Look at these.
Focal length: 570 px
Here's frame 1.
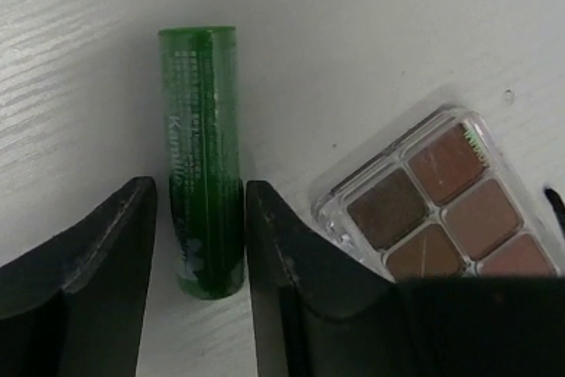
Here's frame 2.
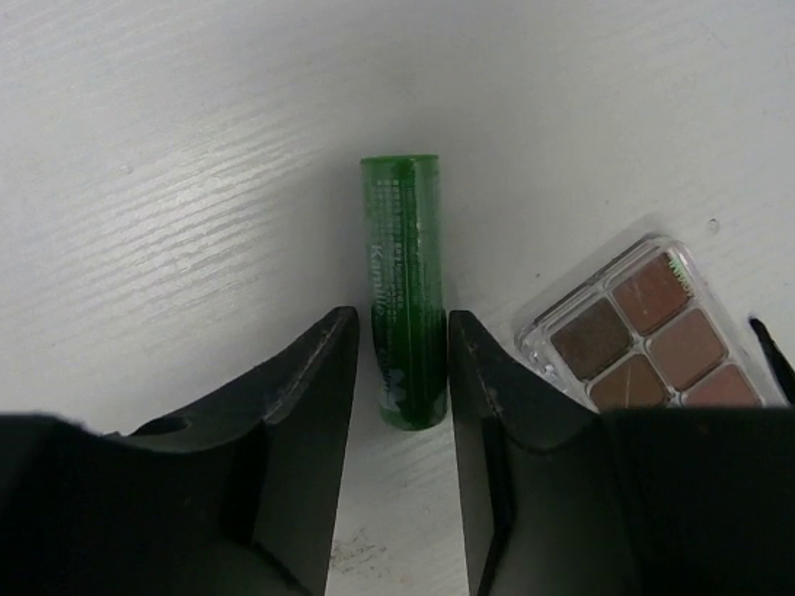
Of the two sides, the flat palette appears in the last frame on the right.
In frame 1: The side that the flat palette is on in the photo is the right.
